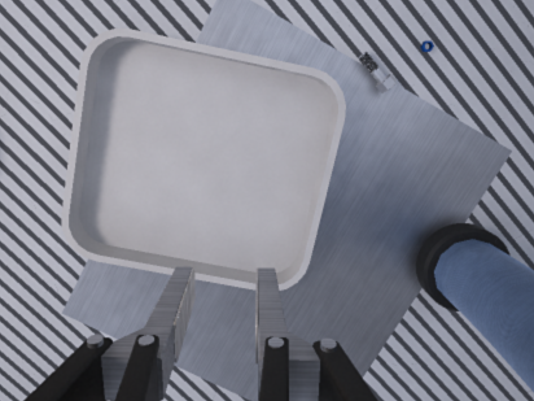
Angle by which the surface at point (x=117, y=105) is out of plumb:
90°
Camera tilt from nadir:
15°
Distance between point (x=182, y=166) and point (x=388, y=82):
21 cm
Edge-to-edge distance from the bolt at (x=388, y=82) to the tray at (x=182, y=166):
3 cm
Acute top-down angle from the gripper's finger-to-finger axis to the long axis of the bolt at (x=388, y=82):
48°
